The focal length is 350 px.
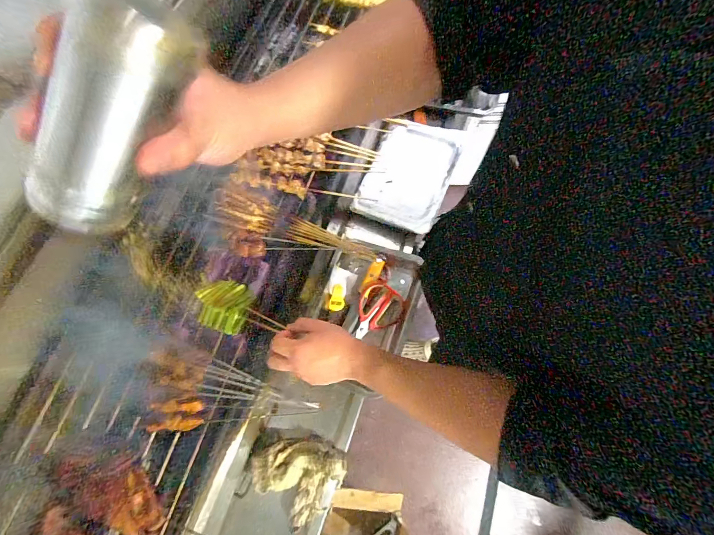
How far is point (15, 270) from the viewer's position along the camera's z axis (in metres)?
0.452

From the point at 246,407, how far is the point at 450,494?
1310mm

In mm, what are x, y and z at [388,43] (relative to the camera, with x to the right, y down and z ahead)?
(31, -220, 340)

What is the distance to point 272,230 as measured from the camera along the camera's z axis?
0.626 meters

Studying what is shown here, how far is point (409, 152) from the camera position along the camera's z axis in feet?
2.900

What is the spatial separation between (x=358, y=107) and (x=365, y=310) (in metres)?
0.495

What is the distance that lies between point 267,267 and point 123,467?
0.374 m

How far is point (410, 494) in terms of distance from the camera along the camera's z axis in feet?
4.806

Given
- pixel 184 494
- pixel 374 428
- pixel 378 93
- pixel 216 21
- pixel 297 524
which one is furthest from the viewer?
pixel 374 428

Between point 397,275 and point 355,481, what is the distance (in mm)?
1117

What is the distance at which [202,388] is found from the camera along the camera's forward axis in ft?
1.768

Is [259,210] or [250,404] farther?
[259,210]

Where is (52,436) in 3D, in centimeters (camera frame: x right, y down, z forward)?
(-47.3, 26.3, 53.9)

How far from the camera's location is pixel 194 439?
0.535 meters

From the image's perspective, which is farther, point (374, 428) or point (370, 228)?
point (374, 428)

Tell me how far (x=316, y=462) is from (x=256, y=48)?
97.0 cm

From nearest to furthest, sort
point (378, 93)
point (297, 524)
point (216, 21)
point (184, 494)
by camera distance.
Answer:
point (378, 93)
point (184, 494)
point (297, 524)
point (216, 21)

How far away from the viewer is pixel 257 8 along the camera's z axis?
813 millimetres

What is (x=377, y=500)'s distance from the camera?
0.843 metres

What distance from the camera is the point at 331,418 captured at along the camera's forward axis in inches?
29.16

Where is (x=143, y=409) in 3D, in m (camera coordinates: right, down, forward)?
(-0.326, 0.218, 0.532)

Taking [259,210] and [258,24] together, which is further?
[258,24]

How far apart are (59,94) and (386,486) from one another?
1681 millimetres
